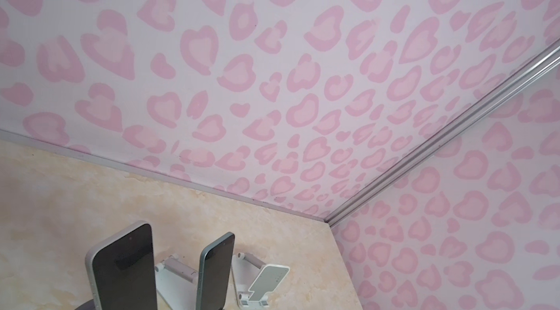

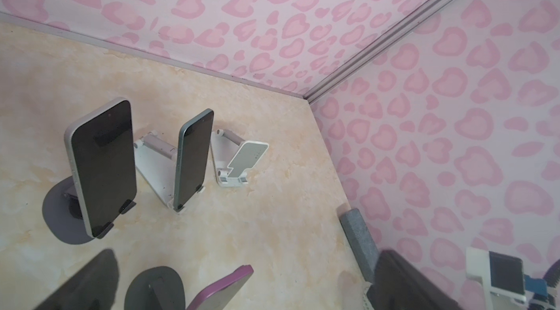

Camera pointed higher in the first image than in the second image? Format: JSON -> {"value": "yes"}
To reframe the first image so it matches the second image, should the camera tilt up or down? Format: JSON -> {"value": "down"}
